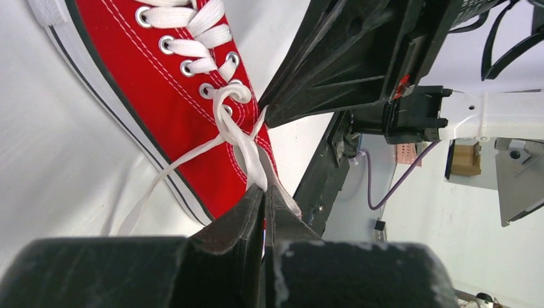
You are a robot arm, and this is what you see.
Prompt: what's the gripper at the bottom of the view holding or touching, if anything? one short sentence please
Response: it's pinching a white shoelace between its fingertips.

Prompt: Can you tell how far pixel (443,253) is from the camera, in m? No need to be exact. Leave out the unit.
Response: 2.14

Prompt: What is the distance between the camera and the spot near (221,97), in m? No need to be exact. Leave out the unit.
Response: 0.16

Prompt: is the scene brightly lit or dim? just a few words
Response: brightly lit

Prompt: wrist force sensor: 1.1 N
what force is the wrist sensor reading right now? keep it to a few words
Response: 1.1 N

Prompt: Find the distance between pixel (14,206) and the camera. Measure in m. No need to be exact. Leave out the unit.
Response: 0.13

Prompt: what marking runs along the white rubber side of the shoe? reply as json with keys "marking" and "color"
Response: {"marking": "stripe", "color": "black"}

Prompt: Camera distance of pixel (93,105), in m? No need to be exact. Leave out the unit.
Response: 0.15

